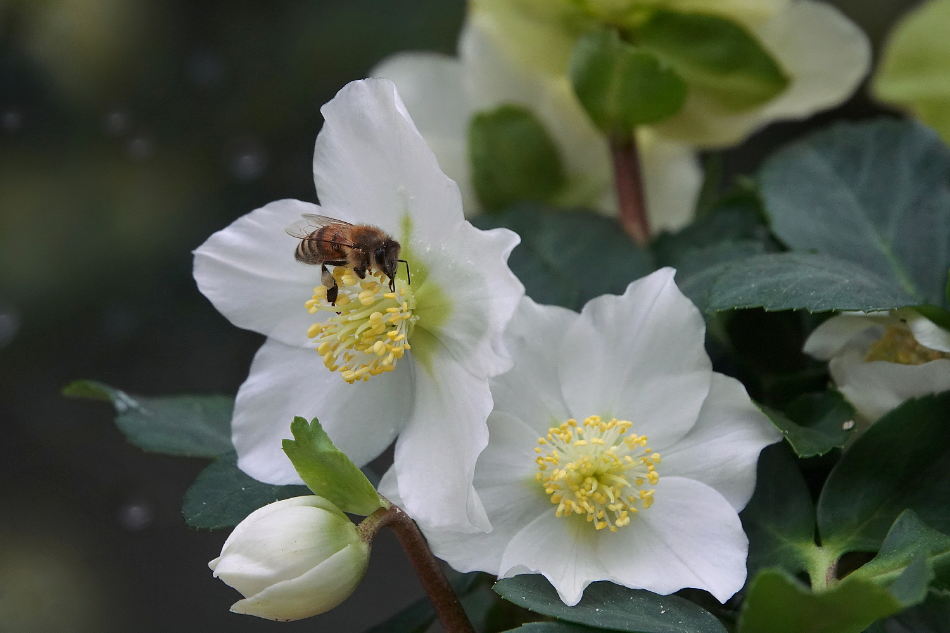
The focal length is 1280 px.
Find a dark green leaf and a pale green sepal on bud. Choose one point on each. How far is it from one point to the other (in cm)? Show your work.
Dark green leaf: pixel (793, 285), depth ~ 17.0 cm
Pale green sepal on bud: pixel (292, 559), depth ~ 15.1 cm
Difference in the image plane ~ 7.2 cm
Depth difference = 17.0 - 15.1 = 1.9 cm
Distance = sqrt(difference in the image plane**2 + depth difference**2) = sqrt(7.2**2 + 1.9**2) = 7.4 cm
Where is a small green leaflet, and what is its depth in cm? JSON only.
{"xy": [329, 469], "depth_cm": 15.9}
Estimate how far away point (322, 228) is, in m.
0.17
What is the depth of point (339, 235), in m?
0.17
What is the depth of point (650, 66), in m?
0.21
